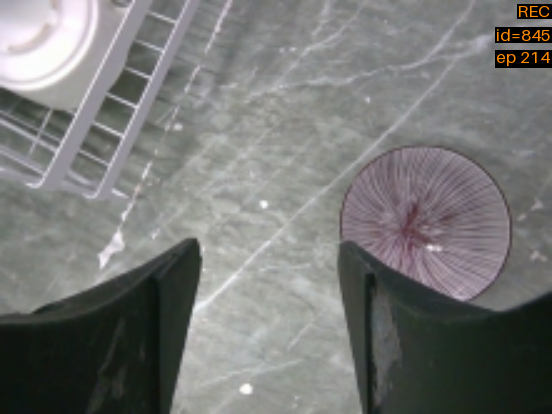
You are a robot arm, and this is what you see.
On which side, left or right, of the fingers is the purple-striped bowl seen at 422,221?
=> right
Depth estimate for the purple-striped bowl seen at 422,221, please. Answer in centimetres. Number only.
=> 27.4
